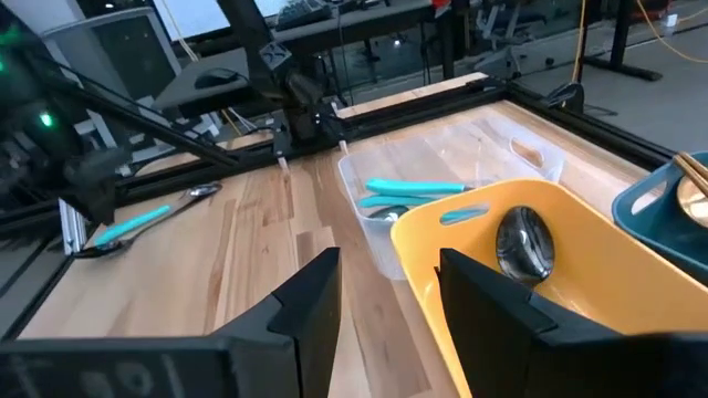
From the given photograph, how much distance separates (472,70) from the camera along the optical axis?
3.224 m

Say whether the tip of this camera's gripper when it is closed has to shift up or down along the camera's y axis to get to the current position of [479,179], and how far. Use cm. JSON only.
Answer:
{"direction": "up", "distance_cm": 4.3}

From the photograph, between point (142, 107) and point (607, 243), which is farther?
point (142, 107)

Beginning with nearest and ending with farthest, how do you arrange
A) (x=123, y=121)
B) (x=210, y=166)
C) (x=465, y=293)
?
(x=465, y=293)
(x=123, y=121)
(x=210, y=166)

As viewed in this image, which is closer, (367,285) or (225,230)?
(367,285)

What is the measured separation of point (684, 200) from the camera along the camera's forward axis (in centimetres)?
27.4

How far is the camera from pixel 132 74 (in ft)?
5.544

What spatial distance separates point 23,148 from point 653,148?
68.0 centimetres

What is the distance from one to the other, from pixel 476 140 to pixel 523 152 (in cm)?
7.8

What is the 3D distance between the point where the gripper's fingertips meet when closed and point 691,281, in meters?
0.188

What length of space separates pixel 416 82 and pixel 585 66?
1401mm

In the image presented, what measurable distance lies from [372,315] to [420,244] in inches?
3.05

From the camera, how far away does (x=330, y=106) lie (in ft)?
2.207

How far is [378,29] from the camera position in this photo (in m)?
0.946

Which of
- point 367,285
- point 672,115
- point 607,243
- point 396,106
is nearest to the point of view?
point 607,243

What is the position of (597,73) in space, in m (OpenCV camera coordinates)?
(1.850, -0.978, 2.786)

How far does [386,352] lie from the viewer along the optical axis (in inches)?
11.26

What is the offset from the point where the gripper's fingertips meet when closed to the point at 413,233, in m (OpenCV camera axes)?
(0.033, 0.011, 0.189)

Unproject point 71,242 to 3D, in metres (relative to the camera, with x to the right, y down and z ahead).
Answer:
(-0.422, 0.064, 0.518)

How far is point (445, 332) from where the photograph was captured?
0.289m

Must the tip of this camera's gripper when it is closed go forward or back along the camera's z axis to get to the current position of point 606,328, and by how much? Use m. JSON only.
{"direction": "back", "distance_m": 0.047}

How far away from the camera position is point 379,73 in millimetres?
3528

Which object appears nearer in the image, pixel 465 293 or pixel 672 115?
pixel 465 293

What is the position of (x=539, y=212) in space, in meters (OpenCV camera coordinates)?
(0.150, 0.012, 0.301)

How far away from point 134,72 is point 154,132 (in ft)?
4.731

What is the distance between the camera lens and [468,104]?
0.649 metres

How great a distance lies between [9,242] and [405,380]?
0.697 m
